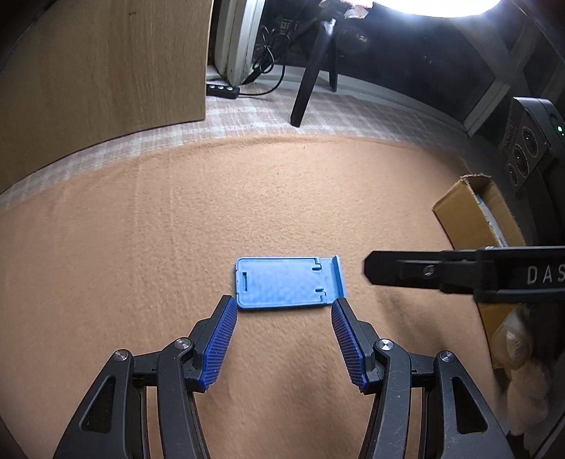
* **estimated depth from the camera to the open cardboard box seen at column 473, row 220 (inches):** 7.6
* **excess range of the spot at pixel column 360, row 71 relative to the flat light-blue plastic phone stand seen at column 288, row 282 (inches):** 9.0
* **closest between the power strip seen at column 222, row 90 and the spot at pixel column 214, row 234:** spot at pixel column 214, row 234
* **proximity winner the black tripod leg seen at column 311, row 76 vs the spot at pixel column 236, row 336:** spot at pixel column 236, row 336
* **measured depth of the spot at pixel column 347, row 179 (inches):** 9.0
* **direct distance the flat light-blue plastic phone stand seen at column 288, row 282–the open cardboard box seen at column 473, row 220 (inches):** 9.2
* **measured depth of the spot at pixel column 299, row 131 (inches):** 10.2
